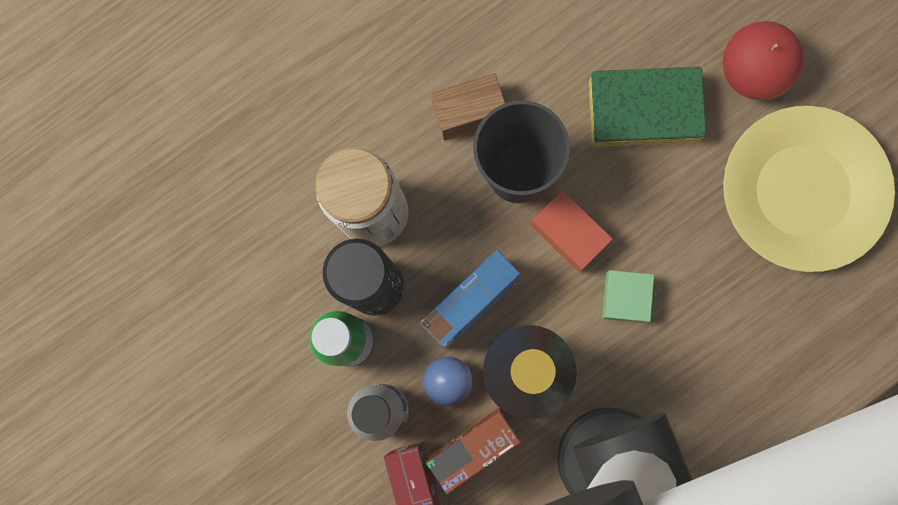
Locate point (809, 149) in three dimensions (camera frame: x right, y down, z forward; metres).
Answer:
(0.326, -0.094, 0.905)

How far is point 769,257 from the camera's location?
88.0 centimetres

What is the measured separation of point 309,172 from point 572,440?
34.0cm

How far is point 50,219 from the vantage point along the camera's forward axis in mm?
932

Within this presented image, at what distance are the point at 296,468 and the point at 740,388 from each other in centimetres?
40.1

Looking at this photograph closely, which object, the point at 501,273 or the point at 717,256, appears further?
the point at 717,256

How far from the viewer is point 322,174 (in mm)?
780

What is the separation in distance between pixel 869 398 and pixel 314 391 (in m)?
0.49

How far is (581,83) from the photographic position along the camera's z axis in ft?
3.04

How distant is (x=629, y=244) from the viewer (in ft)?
2.97

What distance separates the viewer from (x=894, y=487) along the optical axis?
17.81 inches

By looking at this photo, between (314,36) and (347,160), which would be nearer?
(347,160)

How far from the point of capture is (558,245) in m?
0.88

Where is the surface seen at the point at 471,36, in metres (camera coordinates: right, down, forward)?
(0.021, -0.202, 0.936)

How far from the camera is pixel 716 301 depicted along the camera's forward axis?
89.6cm

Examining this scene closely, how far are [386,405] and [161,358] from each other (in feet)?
0.80

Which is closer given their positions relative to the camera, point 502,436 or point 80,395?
point 502,436
